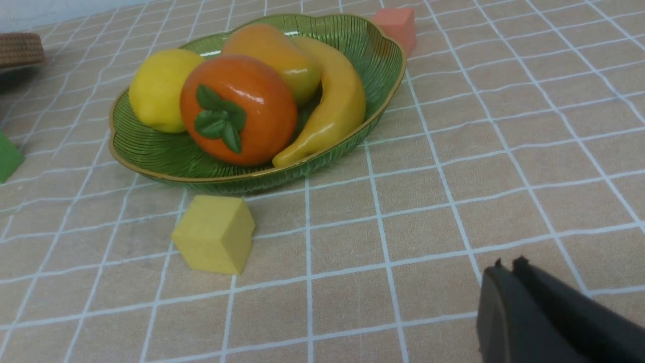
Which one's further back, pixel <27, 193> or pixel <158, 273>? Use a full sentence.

Out of pixel <27, 193> and pixel <158, 273>, the one further from the camera is pixel <27, 193>.

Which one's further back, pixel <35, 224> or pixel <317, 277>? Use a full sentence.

Out of pixel <35, 224> and pixel <317, 277>, the one further from the camera is pixel <35, 224>.

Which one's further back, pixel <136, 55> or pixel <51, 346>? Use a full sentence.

Out of pixel <136, 55> and pixel <51, 346>, the one further from the camera is pixel <136, 55>.

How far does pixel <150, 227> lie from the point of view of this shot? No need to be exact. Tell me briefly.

The picture puts pixel <150, 227> at a depth of 34 centimetres.

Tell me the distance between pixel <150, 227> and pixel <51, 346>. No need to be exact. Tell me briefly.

The distance separating pixel <150, 227> and pixel <51, 346> is roughly 10 centimetres.

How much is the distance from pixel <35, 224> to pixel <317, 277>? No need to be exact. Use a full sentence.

Measured point to point, pixel <35, 224> and pixel <317, 277> are 24 centimetres apart.

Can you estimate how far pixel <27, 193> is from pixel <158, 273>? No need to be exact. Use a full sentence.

Taking depth into account, pixel <158, 273> and pixel <27, 193> are 18 centimetres apart.

